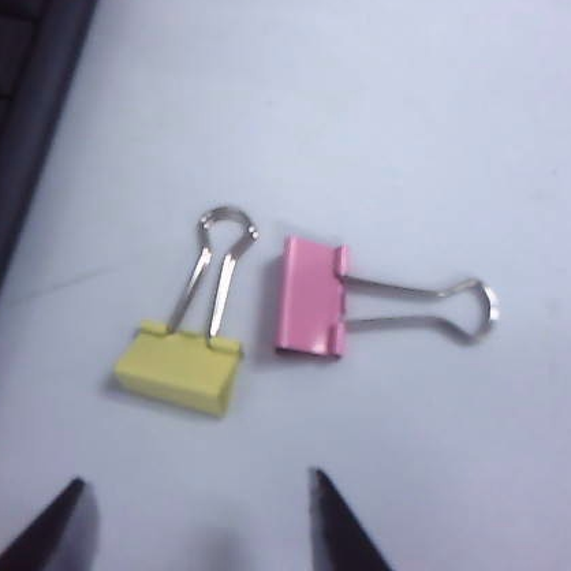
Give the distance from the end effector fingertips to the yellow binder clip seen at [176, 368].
4.4 centimetres
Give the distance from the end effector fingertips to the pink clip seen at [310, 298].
5.4 centimetres
